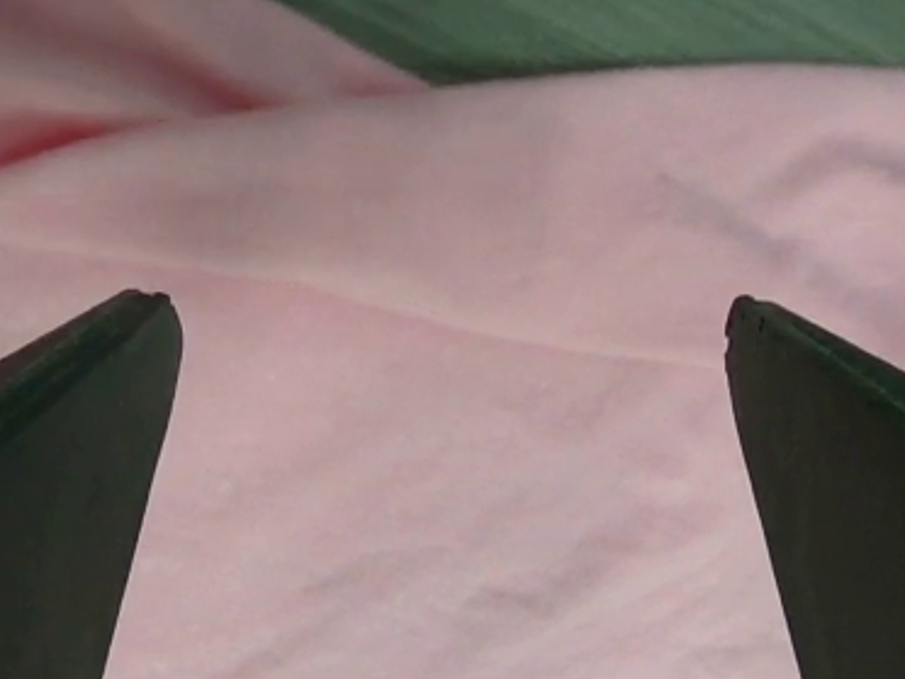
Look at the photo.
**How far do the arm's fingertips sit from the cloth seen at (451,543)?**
About 120 mm straight-line.

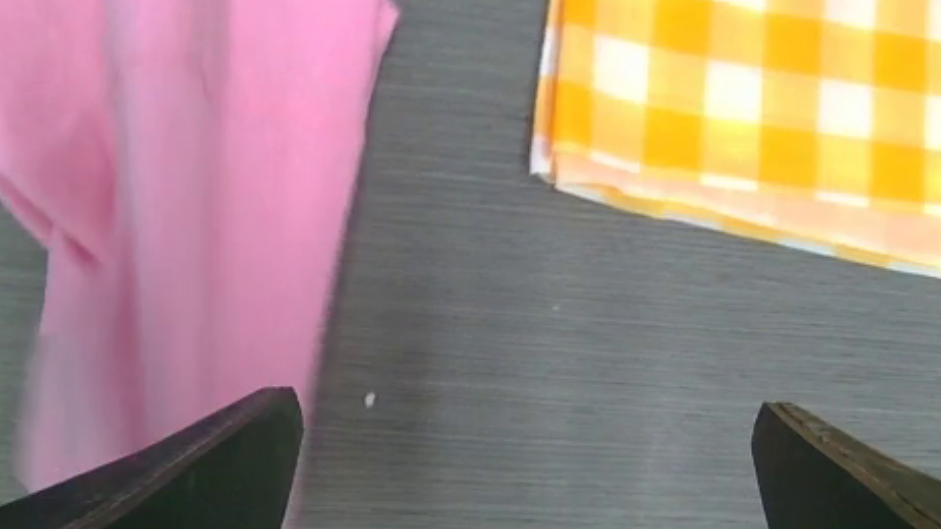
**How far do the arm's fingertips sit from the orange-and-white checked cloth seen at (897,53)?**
About 298 mm straight-line.

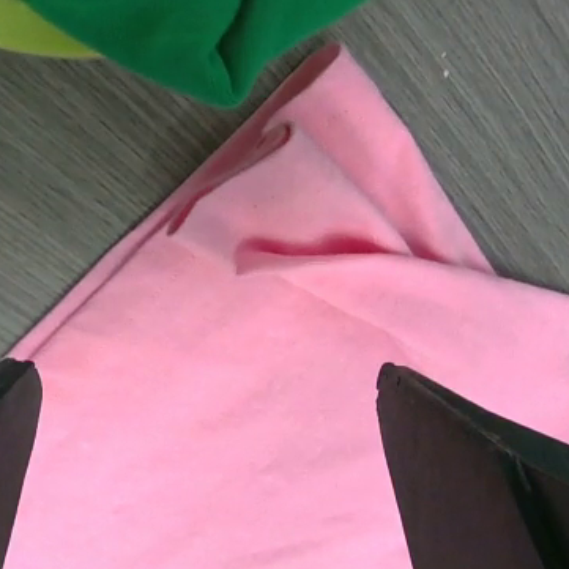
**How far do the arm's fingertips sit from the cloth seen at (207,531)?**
About 131 mm straight-line.

